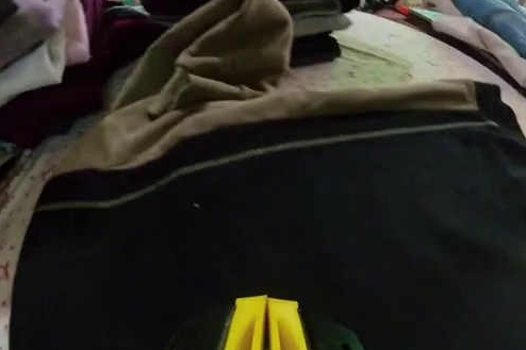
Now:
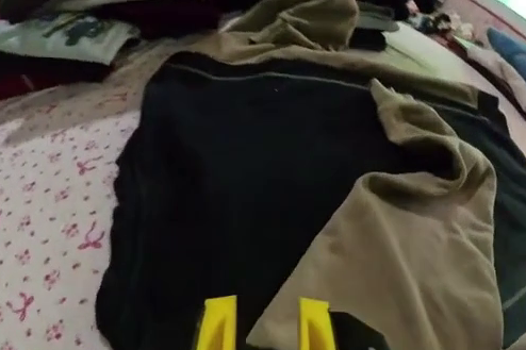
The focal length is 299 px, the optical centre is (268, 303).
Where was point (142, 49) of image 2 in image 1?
[23, 168]
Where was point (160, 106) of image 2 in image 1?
[33, 317]
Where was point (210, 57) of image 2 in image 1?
[94, 170]
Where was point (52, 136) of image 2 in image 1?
out of view
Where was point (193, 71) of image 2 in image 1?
[73, 207]
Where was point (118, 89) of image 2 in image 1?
[0, 256]
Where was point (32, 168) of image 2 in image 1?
out of view
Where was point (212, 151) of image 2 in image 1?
out of view
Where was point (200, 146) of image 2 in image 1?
out of view
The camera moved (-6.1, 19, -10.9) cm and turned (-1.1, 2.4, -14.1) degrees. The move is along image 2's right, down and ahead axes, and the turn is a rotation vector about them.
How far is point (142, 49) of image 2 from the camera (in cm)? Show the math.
In image 1: (23, 168)
Lens distortion: too large to triangulate
Depth ≈ 39.6 cm
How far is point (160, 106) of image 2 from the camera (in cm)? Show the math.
In image 1: (33, 317)
Lens distortion: too large to triangulate
Depth ≈ 29.2 cm
